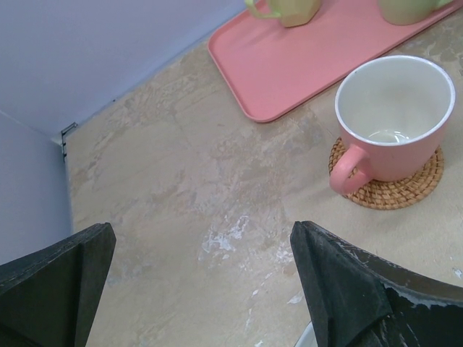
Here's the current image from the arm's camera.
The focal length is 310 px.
[INFO] the pink cup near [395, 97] depth along approach from the jaw tips: 16.2 cm.
[INFO] the woven coaster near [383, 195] left/right of gripper: Right.
[INFO] the pink cup lateral side relative to the gripper: Right.
[INFO] measured depth of the woven coaster: 31.0 cm.
